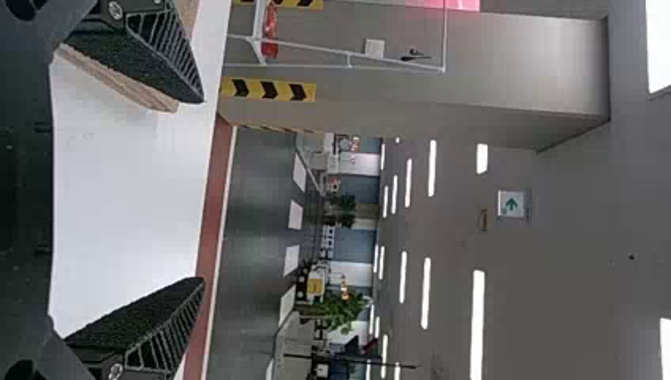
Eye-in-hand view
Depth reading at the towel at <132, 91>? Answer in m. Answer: 0.36
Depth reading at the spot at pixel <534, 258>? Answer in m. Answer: 2.95
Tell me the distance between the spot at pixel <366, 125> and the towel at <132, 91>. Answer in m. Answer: 2.45
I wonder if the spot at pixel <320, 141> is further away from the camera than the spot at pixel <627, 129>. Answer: Yes
